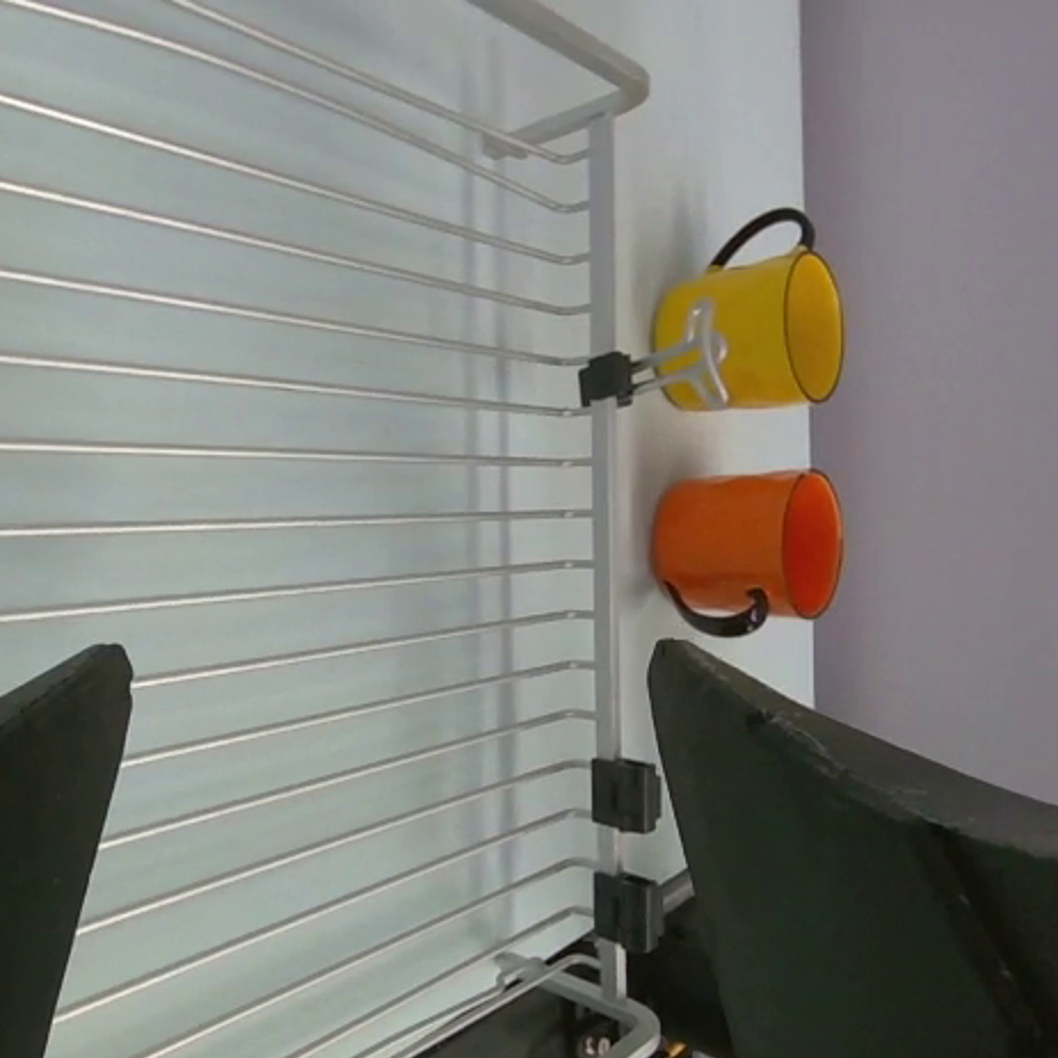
(1) Tell me if the orange mug @ (748, 547) is wider than 6 cm. Yes or no?
Solution: Yes
(2) In this picture, how far from the camera is the yellow cup @ (773, 307)? Tell me briefly.
Solution: Approximately 49.2 cm.
(3) i need the depth for the orange mug @ (748, 547)
Answer in a sentence.
Solution: The camera is 50.5 cm from the orange mug @ (748, 547).
(4) The yellow cup @ (773, 307) is how far from the rack @ (231, 321)? Tell me briefly.
Solution: About 31.4 cm.
